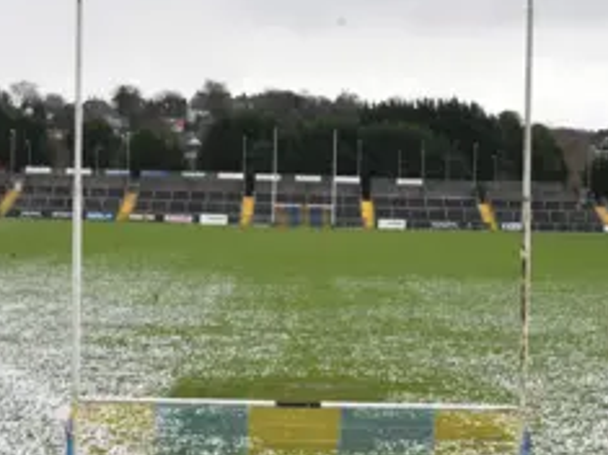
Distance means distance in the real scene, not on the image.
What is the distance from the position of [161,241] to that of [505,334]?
45.7m

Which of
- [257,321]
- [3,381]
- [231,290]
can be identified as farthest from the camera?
[231,290]

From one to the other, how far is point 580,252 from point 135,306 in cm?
4041

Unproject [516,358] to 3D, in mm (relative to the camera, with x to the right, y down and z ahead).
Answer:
(5098, 3147, 29534)

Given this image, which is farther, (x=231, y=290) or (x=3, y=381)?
(x=231, y=290)

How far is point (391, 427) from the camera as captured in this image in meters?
11.6

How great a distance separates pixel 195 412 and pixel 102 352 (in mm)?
17627

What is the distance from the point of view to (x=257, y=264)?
190 feet

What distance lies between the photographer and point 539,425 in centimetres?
2166

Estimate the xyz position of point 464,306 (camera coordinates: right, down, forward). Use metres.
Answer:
(5.36, 2.65, 41.13)

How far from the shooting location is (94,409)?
42.9ft

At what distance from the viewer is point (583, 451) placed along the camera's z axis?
65.0 ft

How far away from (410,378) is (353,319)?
10.3 meters

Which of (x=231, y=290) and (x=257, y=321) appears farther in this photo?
(x=231, y=290)

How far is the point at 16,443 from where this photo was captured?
65.7 ft

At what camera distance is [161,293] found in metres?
43.4

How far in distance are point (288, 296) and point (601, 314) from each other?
10.7 meters

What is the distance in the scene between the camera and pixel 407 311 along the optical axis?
128 ft

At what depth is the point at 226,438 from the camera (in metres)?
11.7

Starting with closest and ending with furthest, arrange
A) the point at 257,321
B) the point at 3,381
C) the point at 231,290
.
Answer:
the point at 3,381, the point at 257,321, the point at 231,290

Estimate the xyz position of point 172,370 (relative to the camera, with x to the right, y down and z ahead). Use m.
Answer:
(-2.83, 3.09, 26.47)

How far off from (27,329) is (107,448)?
820 inches
